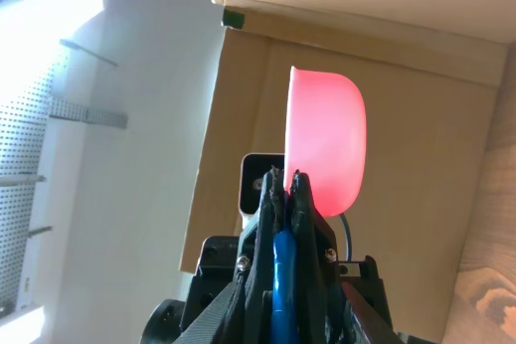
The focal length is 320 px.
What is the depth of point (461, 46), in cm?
81.7
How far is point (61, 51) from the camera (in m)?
1.784
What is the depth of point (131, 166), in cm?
216.9
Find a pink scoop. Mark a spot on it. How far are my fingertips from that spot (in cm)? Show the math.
Where the fingertips would meet: at (290, 296), depth ≈ 9.5 cm
Pink scoop: at (326, 129), depth ≈ 13.1 cm
Ahead = object depth - fingertip depth = 13.1 - 9.5 = 3.6 cm
Right of the fingertips ≈ 1.5 cm
Down from the fingertips ≈ -5.5 cm
Straight-line distance = √(ahead² + right² + down²) = √(3.6² + 1.5² + (-5.5)²) = 6.7 cm
